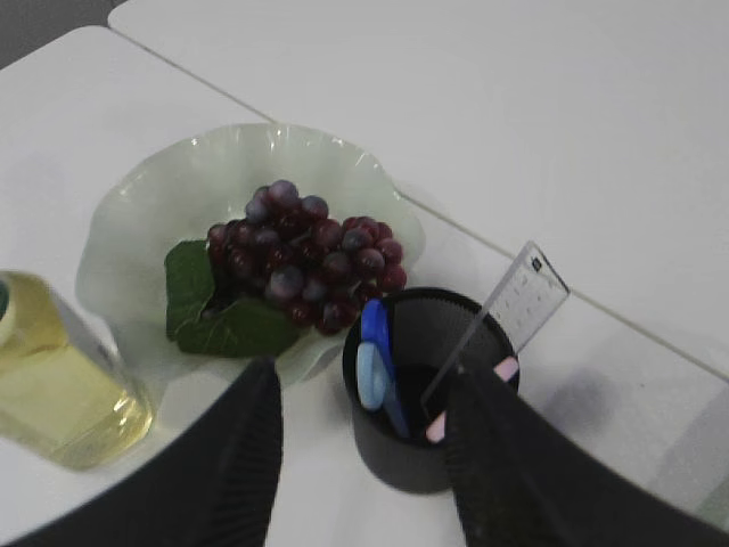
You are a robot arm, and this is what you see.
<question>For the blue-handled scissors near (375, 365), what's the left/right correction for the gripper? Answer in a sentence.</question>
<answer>Measured sideways from the fingers, the position of the blue-handled scissors near (375, 365) is 8 millimetres right.</answer>
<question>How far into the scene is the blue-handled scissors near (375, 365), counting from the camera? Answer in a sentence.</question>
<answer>The camera is separated from the blue-handled scissors near (375, 365) by 241 millimetres.</answer>
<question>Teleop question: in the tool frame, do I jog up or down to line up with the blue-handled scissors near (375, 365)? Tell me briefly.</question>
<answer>Shift down.</answer>
